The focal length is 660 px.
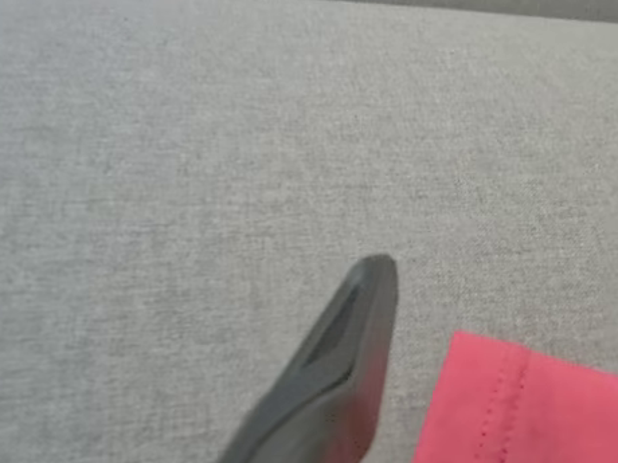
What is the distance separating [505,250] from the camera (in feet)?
0.60

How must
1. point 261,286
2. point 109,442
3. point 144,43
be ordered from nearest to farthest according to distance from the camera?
point 109,442
point 261,286
point 144,43

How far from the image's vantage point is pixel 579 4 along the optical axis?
43.8cm

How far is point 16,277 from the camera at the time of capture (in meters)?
0.18

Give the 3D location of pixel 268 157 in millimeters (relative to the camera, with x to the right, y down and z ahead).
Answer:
(-11, -22, 208)

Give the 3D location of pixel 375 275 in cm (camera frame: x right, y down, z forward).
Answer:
(1.0, 0.7, 10.0)

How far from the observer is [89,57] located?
242mm

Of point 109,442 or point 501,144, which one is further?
point 501,144

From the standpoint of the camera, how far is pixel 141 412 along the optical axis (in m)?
0.16

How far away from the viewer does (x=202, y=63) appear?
241 millimetres

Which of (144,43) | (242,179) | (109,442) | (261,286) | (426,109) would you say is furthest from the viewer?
(144,43)

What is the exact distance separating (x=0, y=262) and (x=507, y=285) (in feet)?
0.41

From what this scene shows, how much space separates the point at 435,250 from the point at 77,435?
9.3cm

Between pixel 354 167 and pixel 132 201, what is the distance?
0.06 metres

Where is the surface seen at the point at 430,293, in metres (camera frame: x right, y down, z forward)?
(0.031, 0.017, 0.175)

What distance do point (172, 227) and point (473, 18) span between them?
16.4 centimetres

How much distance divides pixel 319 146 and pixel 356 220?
0.03 meters

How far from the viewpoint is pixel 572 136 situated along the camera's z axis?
219 millimetres

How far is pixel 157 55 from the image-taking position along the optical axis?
0.24 m

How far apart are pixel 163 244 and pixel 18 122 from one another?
6.4 cm

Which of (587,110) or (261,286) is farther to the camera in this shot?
(587,110)

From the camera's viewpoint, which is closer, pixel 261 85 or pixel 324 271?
pixel 324 271

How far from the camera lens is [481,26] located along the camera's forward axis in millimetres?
270
